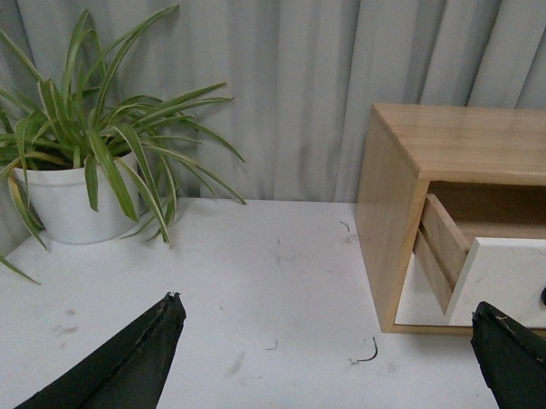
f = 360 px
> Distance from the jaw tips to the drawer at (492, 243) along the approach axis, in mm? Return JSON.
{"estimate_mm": 121}
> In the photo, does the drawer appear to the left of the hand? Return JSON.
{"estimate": false}
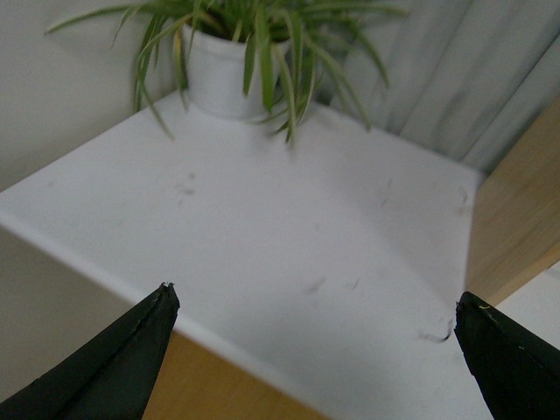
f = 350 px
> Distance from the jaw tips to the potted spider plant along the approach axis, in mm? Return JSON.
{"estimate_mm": 416}
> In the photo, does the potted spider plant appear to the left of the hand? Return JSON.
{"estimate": true}
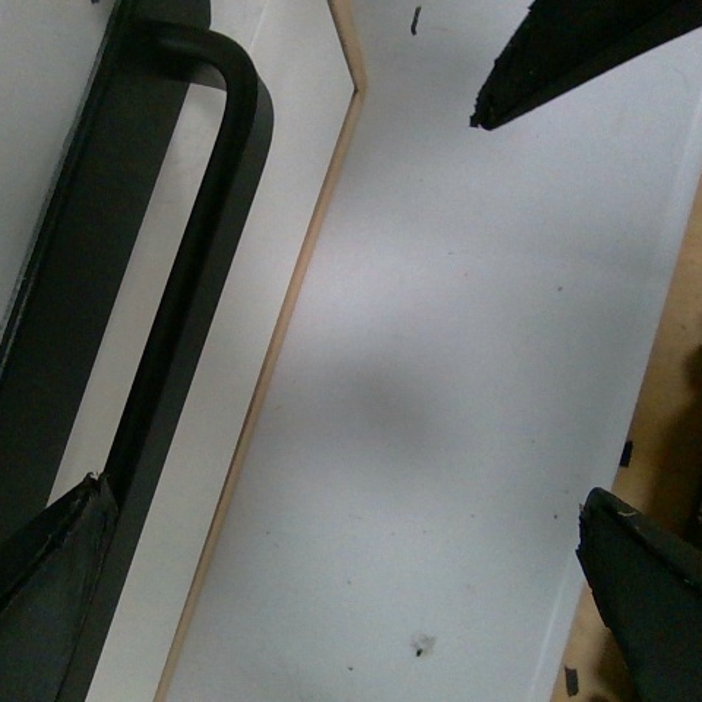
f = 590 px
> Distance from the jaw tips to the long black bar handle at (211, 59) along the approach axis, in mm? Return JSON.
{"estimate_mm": 67}
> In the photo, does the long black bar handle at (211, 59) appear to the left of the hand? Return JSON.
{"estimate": true}
